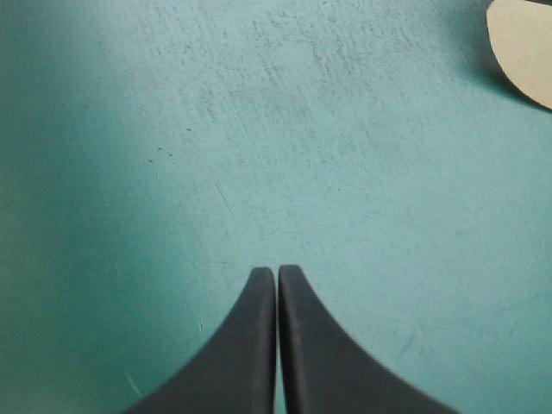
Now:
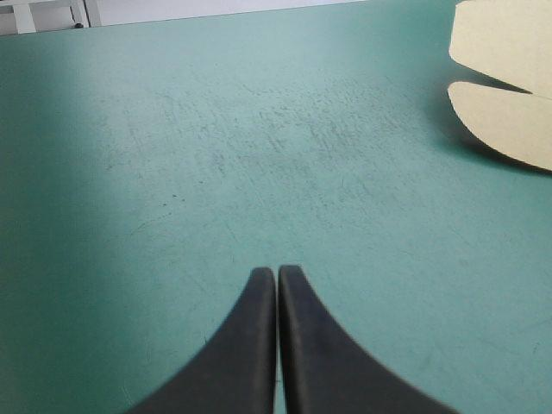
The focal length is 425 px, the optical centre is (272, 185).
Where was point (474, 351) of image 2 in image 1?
[454, 332]
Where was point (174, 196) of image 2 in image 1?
[160, 149]
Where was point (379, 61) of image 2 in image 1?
out of view
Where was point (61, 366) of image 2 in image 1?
[65, 352]
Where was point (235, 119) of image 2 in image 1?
[225, 33]
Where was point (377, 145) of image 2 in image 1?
[387, 73]
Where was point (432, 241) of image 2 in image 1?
[431, 207]
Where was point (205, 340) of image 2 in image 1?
[200, 323]
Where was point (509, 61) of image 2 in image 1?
out of view
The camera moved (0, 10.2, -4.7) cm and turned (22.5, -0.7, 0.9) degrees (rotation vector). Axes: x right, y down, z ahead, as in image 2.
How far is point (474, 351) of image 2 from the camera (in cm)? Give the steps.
In image 1: (454, 332)
Lens distortion: small
Corrected for the turn = (454, 332) rotated by (-22.5, 0.7, -0.9) degrees = (514, 560)
Shift in y = 560 - 351 = 209 px
Pixels from centre = 560 - 185 = 375 px
Depth = (focal length · move down - pixels from centre · move ahead) / shift = (425 · 10.2 - 375 · (-4.7)) / 209 = (4335 - (-1762.5)) / 209 = 6097.5 / 209 = 29.2 cm
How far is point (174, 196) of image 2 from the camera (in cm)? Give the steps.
In image 1: (160, 149)
Lens distortion: small
Corrected for the turn = (160, 149) rotated by (-22.5, 0.7, -0.9) degrees = (161, 322)
Shift in y = 322 - 196 = 126 px
Pixels from centre = 322 - 185 = 137 px
Depth = (focal length · move down - pixels from centre · move ahead) / shift = (425 · 10.2 - 137 · (-4.7)) / 126 = (4335 - (-643.9)) / 126 = 4978.9 / 126 = 39.5 cm
